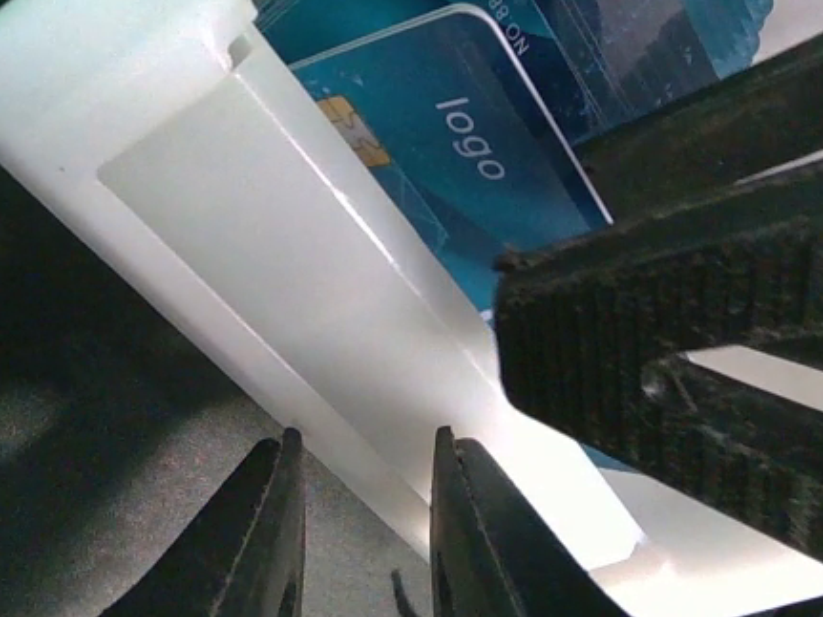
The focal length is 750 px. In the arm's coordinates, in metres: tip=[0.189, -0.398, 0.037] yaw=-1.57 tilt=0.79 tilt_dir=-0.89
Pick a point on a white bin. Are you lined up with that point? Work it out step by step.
White bin: at (189, 193)
Going straight down, the gripper lands at: (364, 475)
Error right in the image: about -0.027 m
Error up in the image: about 0.035 m
Image right, in the arm's axes = (cos(yaw), sin(yaw)) = (cos(-1.57), sin(-1.57)) = (0.001, -1.000)
Image up, in the arm's axes = (-sin(yaw), cos(yaw)) = (1.000, 0.001)
Move = error right * image right + error up * image up = -0.027 * (0.001, -1.000) + 0.035 * (1.000, 0.001) = (0.035, 0.027) m
Goal = tip + move = (0.189, -0.398) + (0.035, 0.027) = (0.224, -0.371) m
Distance to move = sqrt(0.035^2 + 0.027^2) = 0.044 m
Lined up (within 0.02 m)? 0.044 >= 0.02, so no
